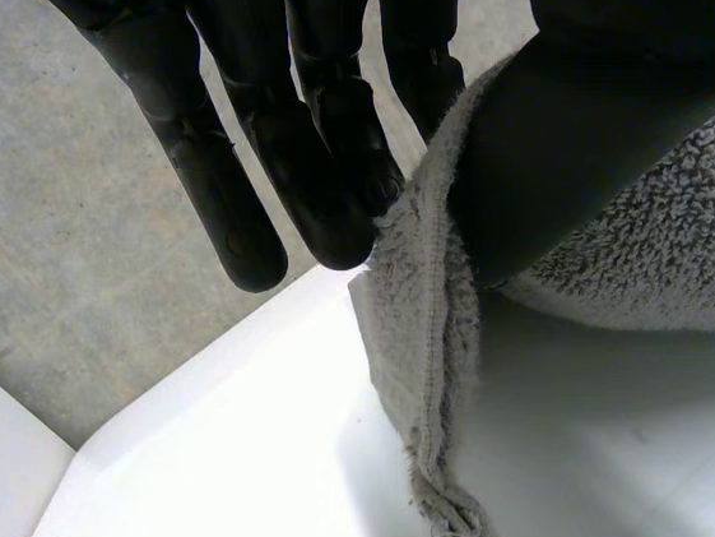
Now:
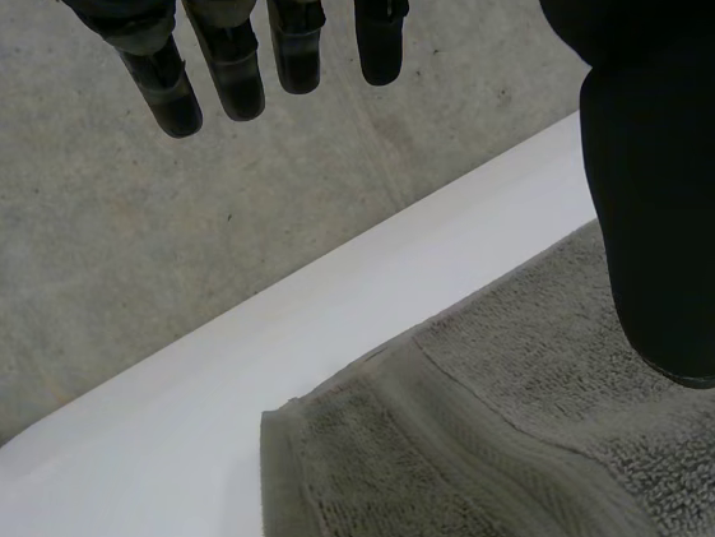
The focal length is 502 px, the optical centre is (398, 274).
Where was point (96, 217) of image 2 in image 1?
[137, 223]
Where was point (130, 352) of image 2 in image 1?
[186, 346]
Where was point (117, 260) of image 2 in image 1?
[163, 262]
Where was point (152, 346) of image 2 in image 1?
[205, 339]
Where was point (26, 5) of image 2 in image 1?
[46, 28]
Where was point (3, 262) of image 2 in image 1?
[61, 274]
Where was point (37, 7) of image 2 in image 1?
[56, 28]
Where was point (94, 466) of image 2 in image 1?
[165, 455]
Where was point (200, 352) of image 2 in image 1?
[249, 341]
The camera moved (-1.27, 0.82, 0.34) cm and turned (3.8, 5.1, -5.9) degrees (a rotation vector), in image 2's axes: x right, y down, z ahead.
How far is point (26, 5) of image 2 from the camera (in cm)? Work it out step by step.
Same point in image 1: (46, 28)
Lens distortion: small
Without the rotation = (46, 28) rotated by (-3.8, -5.1, 5.9) degrees = (16, 15)
Disparity in x = 16 - 26 = -10 px
Pixels from centre = 16 - 398 = -382 px
Depth = (focal length × move right - pixels from centre × move ahead) / disparity = (502 × (-1.27) - (-382) × 0.34) / (-10) = (-637.54 - (-129.88)) / (-10) = -507.66 / (-10) = 50.8 cm
